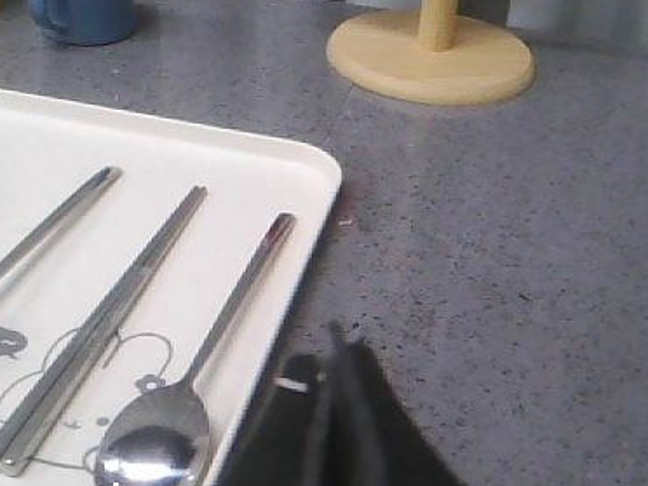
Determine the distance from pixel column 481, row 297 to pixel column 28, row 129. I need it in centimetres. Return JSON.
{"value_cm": 27.1}
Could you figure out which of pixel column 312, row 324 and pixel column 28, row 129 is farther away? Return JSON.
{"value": "pixel column 28, row 129"}
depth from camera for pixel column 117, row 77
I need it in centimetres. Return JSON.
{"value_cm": 55.4}
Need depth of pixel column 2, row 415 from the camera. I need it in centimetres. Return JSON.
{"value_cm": 31.8}
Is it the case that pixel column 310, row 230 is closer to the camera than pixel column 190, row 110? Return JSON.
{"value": true}
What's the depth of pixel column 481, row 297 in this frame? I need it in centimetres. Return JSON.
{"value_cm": 39.4}
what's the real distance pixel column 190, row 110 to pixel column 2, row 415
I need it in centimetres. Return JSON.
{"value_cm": 25.2}
